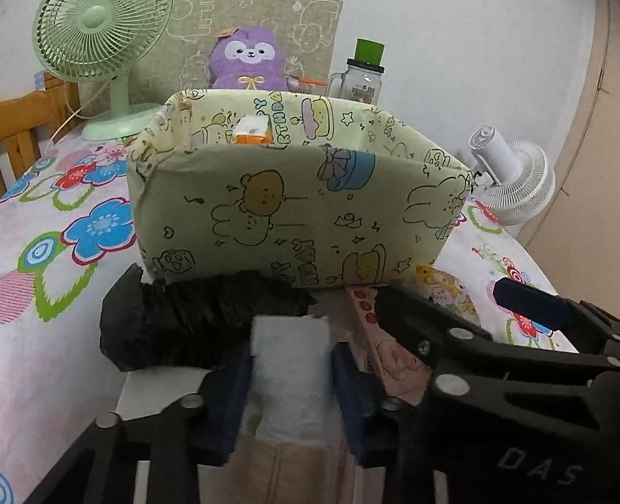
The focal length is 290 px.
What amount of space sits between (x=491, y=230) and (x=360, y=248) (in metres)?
0.268

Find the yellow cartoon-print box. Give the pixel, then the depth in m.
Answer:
(286, 208), 0.134 m

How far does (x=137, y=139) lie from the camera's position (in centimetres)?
11.4

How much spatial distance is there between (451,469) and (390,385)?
0.324ft

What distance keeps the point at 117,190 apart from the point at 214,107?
0.136m

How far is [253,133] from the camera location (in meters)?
0.182

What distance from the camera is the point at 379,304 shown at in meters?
0.113

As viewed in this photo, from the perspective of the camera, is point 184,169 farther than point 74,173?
No

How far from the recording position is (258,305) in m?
0.134

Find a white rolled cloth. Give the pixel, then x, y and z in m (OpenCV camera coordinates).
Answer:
(291, 367), at (-0.007, 0.044, 0.103)

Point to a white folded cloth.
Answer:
(156, 390)

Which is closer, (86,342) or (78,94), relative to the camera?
(86,342)

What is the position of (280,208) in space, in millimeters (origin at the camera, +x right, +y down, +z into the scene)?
(-14, -21, 133)

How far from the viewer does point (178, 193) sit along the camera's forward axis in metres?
0.112

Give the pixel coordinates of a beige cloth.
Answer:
[286, 484]

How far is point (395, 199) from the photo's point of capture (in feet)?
0.488

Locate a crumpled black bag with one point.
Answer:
(192, 320)

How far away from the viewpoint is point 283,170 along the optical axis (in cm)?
12.0

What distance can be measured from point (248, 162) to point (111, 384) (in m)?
0.134

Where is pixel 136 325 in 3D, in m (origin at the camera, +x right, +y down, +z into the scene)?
(-0.075, 0.031, 0.106)

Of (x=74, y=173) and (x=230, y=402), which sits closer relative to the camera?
(x=230, y=402)

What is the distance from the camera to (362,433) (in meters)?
0.065
